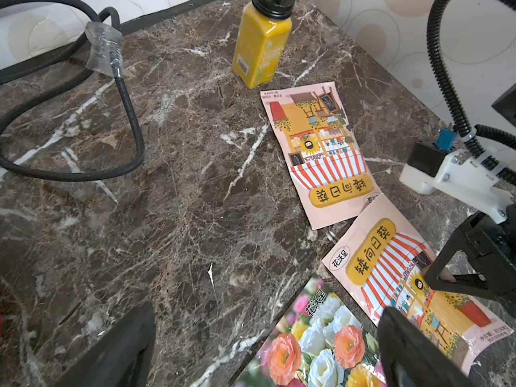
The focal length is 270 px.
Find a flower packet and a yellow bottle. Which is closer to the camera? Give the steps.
Flower packet: pixel (316, 364), depth ~ 23.2 cm
Yellow bottle: pixel (265, 20), depth ~ 27.4 cm
Comparison: 23.2 < 27.4
Answer: flower packet
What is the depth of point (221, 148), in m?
0.298
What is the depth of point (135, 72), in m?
0.309
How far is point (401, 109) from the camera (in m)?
0.412
